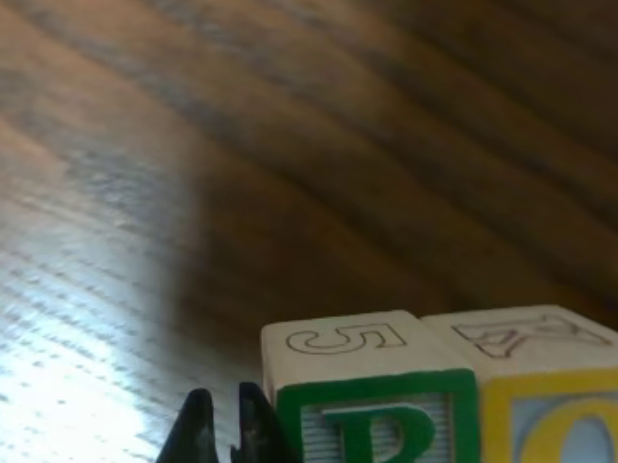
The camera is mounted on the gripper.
d(the surface at 167,76, the surface at 176,73):
2 millimetres.
point-to-point distance the surface at 395,451–the surface at 38,370:
71 millimetres.
the surface at 376,190 distance to camera:
112 millimetres.
the surface at 395,451 depth:
87 millimetres.
the surface at 376,190 distance from the surface at 611,250:
48 millimetres.
